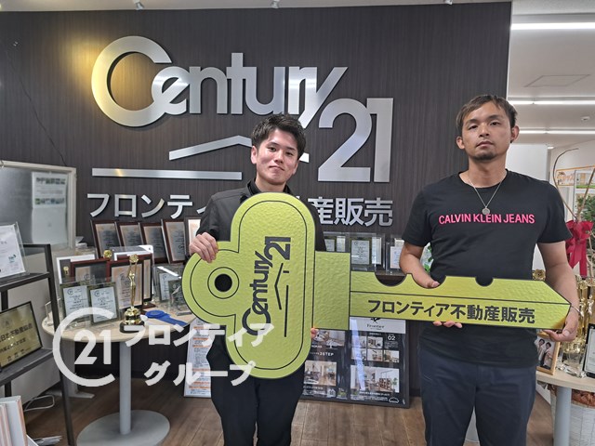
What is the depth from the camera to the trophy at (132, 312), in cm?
211.9
